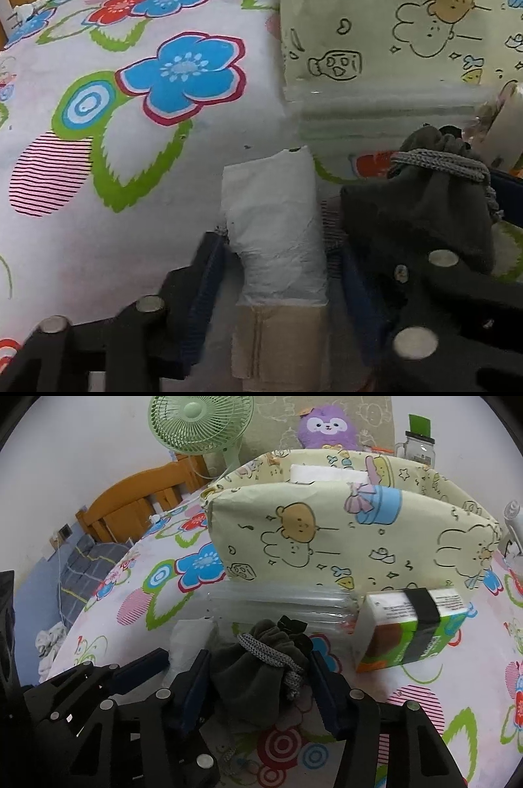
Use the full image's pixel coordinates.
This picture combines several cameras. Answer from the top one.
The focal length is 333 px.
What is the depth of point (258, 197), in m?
0.119
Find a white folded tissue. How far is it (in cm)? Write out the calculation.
Location: (275, 228)
Edges: (243, 285), (328, 279)
Apparent span = sqrt((328 - 243)^2 + (285 - 279)^2) = 85 px
Actual span ≈ 2.8 cm
Depth = focal length * actual span / apparent span = 333 * 2.8 / 85 = 11.0 cm
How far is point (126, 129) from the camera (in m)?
0.170
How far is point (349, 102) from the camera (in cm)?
14.0
